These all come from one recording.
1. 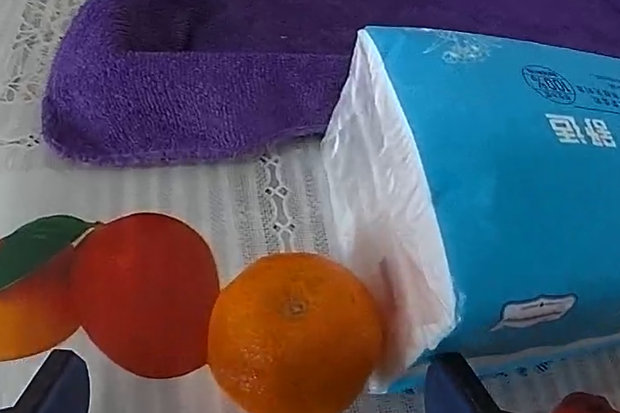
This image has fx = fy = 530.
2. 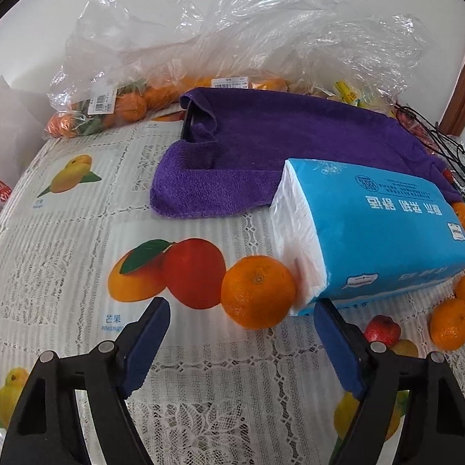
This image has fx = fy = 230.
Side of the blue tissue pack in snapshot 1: right.
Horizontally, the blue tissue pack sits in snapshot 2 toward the right.
